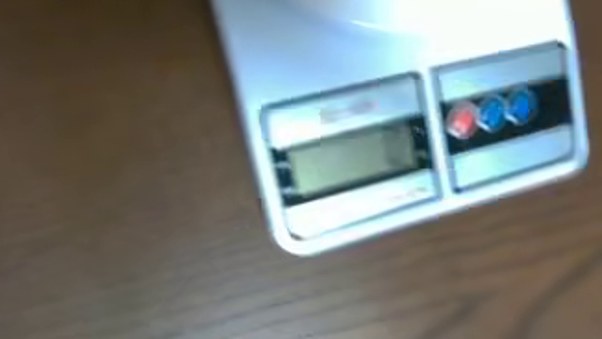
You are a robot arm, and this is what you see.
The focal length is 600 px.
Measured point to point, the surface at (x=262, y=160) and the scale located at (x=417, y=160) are 6.5 cm apart.
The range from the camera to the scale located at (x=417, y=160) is 25.0 cm.
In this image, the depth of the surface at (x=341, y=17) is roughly 22.7 cm.
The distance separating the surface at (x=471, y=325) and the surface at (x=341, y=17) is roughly 15.3 cm.
